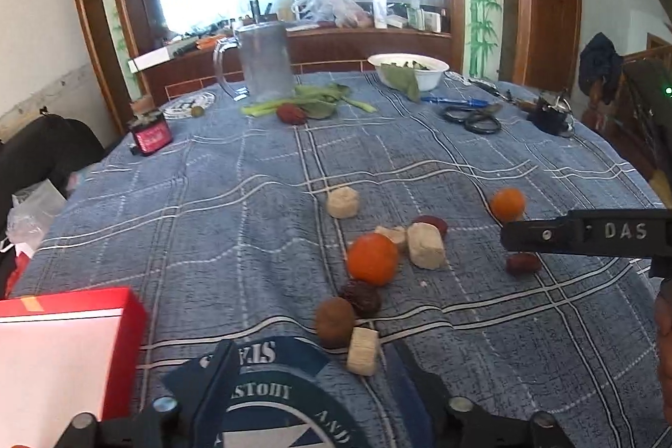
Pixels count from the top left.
Horizontal direction for moving the blue cloth at x=219, y=229 to the orange at x=372, y=258? (left/right)
right
width of the orange at x=372, y=258 more than 2 cm? Answer yes or no.
Yes.
